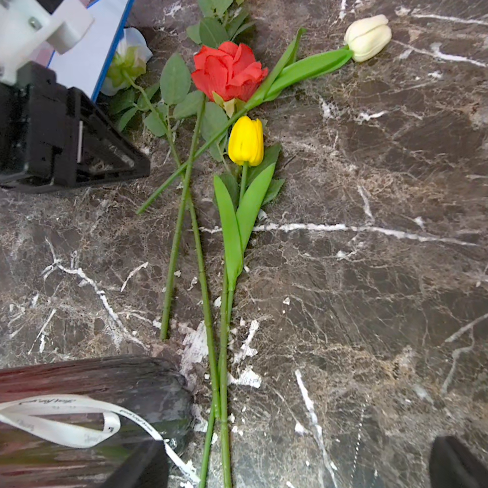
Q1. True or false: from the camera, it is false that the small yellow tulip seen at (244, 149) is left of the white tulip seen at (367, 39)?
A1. false

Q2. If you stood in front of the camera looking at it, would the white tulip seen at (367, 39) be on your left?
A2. yes

